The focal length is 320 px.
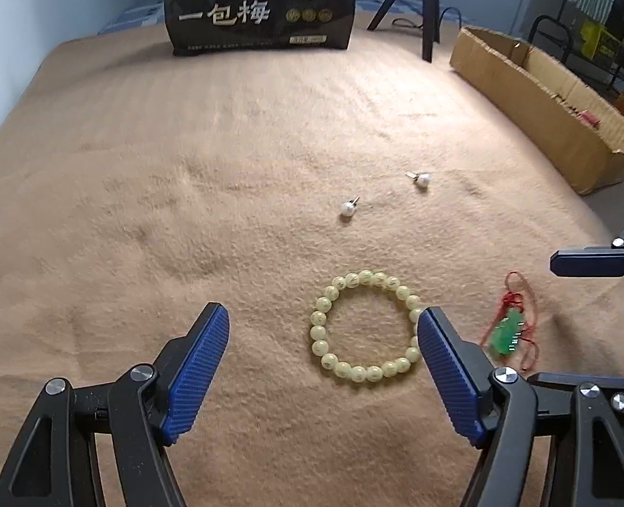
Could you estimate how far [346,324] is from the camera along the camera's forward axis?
15.6 centimetres

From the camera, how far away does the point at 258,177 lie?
0.672 ft

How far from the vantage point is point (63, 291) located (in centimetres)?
14.7

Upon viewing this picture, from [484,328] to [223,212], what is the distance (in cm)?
16.6

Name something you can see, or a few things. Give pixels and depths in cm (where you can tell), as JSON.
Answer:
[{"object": "blanket", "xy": [162, 210], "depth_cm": 18.5}, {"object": "cardboard box", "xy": [541, 106], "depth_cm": 23.1}, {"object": "pale yellow bead bracelet", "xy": [365, 327]}, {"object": "red cord", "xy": [513, 301]}]

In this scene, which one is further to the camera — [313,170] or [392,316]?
[313,170]

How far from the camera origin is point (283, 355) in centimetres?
14.6

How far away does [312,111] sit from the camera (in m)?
0.254

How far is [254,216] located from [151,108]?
171 mm

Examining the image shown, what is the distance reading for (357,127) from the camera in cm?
24.5

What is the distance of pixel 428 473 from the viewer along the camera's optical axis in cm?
11.5

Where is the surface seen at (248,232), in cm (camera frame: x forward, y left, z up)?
(18.1, 3.6, 1.2)

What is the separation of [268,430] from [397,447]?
0.059m

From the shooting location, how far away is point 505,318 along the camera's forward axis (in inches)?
6.22

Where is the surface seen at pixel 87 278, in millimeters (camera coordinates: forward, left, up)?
(155, 132, -17)

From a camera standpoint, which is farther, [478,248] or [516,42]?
[516,42]

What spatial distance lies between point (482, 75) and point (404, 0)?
658mm

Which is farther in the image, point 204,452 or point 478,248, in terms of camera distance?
point 478,248
